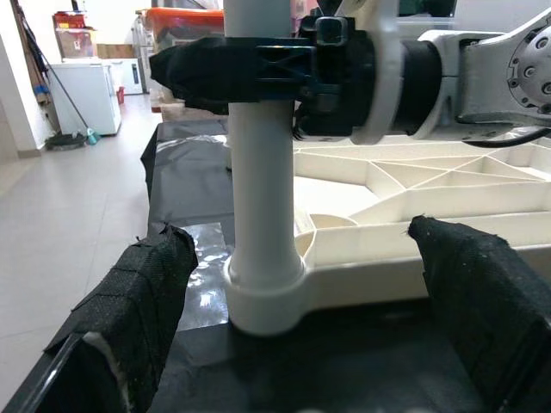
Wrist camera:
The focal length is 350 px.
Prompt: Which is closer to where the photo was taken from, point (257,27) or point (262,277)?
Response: point (257,27)

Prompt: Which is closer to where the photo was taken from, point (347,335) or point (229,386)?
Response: point (229,386)

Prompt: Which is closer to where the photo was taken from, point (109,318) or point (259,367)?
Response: point (109,318)

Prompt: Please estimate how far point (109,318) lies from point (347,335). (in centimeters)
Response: 18.8 cm

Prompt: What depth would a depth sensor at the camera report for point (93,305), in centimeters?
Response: 6.4 cm

